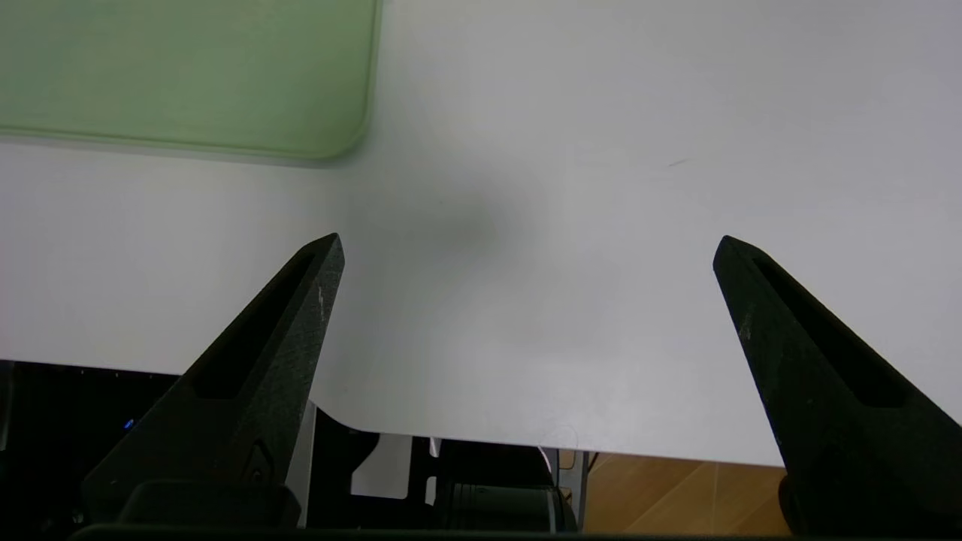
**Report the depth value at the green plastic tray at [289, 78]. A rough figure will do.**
31 cm.

